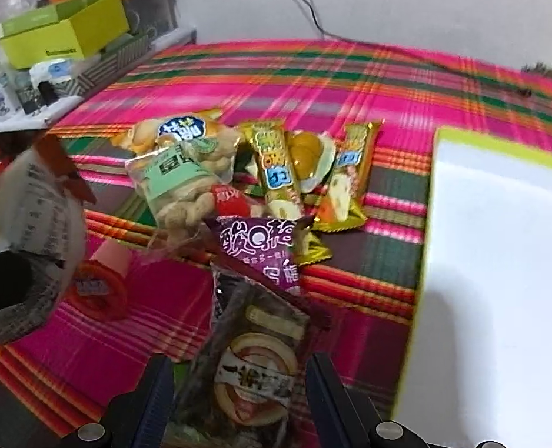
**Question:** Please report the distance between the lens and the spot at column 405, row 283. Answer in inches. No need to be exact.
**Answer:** 8 in

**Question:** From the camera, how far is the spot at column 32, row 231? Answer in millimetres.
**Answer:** 105 mm

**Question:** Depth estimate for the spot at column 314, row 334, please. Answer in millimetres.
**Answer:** 181 mm

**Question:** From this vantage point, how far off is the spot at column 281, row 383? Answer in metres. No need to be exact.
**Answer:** 0.14 m

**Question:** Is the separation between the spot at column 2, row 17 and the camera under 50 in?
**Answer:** Yep

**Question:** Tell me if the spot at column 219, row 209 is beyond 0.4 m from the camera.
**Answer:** Nope

